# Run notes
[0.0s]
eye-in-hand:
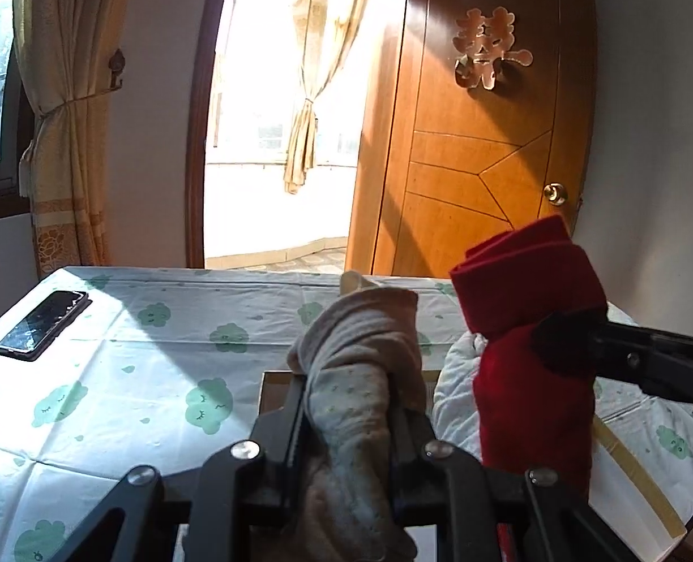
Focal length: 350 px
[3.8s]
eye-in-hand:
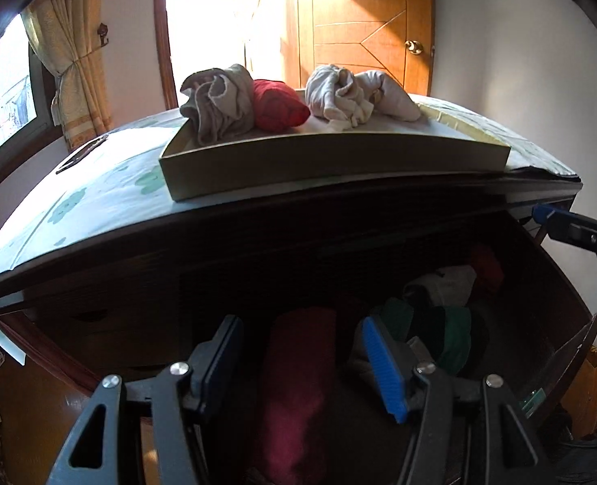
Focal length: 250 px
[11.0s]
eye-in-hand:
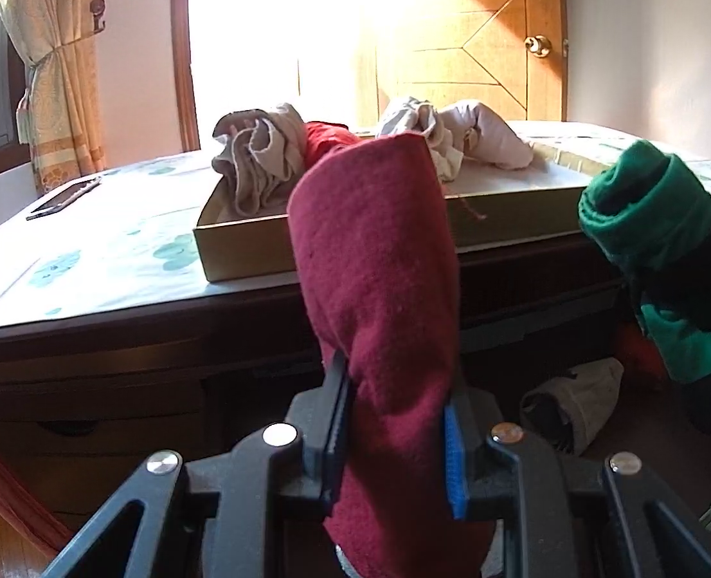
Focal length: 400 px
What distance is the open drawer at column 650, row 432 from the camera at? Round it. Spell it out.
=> Twenty-three centimetres
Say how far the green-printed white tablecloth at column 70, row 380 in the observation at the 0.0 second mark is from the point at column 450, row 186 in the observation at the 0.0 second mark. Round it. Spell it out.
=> One hundred five centimetres
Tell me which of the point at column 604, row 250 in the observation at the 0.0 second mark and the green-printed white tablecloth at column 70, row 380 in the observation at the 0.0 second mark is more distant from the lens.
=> The point at column 604, row 250 in the observation at the 0.0 second mark
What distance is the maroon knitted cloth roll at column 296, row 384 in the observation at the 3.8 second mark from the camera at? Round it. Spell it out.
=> Thirteen centimetres
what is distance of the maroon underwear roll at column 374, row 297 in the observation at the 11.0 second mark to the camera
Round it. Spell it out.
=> Ten centimetres
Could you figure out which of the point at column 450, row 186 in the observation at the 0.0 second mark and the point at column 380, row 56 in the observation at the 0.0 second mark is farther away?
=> The point at column 380, row 56 in the observation at the 0.0 second mark
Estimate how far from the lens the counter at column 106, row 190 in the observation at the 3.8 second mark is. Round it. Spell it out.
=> Sixteen centimetres
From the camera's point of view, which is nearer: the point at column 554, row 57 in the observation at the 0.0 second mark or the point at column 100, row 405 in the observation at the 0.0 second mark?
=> The point at column 100, row 405 in the observation at the 0.0 second mark
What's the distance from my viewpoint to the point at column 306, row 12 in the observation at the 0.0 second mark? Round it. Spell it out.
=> Two hundred centimetres
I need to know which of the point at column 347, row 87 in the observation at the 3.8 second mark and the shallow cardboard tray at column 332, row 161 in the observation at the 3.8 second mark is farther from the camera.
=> The point at column 347, row 87 in the observation at the 3.8 second mark
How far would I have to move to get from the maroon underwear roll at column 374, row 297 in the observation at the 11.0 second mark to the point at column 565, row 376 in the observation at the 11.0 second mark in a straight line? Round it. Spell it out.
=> Twenty-two centimetres
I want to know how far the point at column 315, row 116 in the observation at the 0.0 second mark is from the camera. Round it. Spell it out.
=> Two hundred forty-four centimetres
